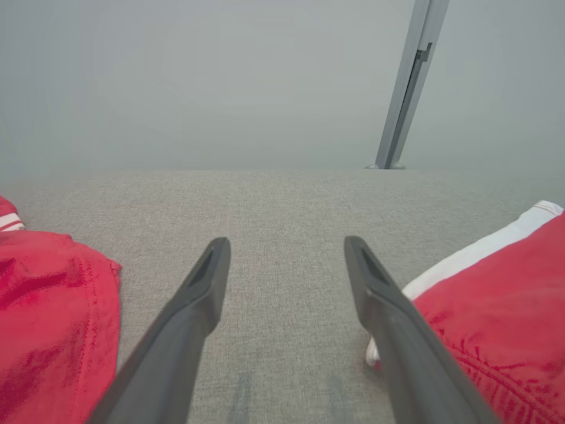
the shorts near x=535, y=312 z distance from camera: 145mm
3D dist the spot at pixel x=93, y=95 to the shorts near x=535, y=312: 726mm
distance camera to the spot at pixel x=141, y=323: 183mm
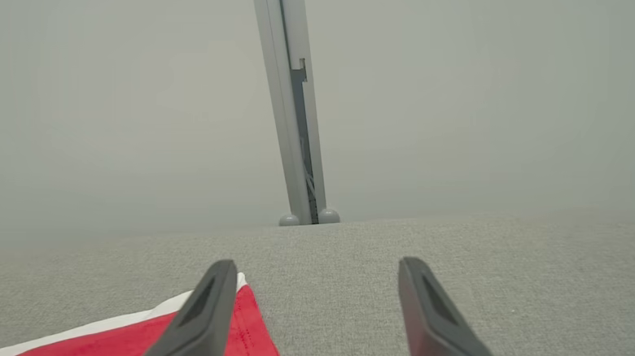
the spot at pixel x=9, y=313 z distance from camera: 325mm
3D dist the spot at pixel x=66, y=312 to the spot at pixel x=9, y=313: 57mm
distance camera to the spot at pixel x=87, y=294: 339mm
